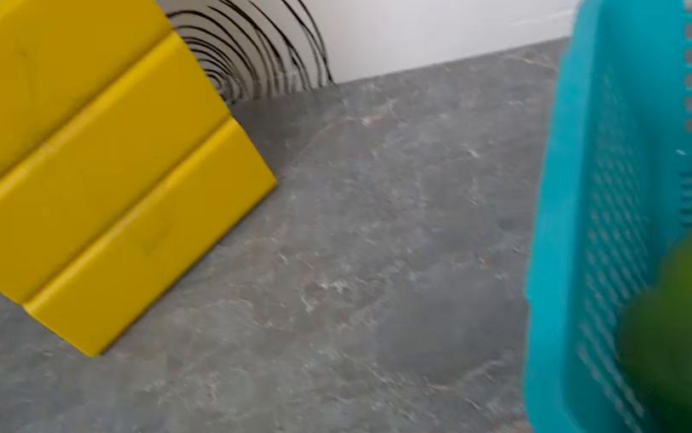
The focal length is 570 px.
the spot at pixel (67, 104) camera depth: 38 centimetres
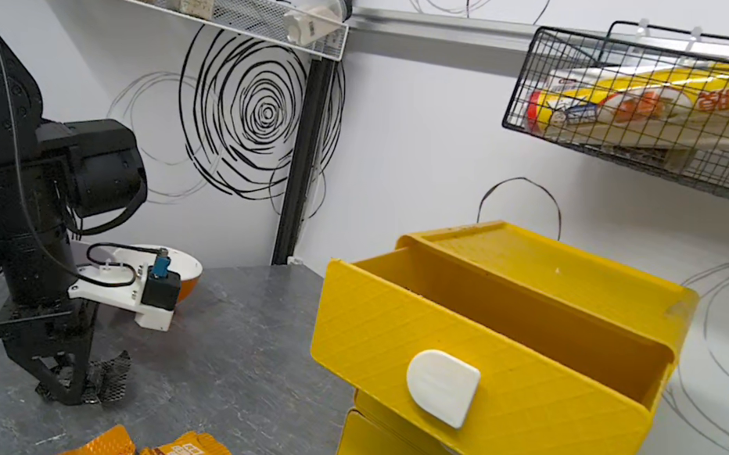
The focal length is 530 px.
the spot at pixel (102, 260) camera depth: 46 centimetres
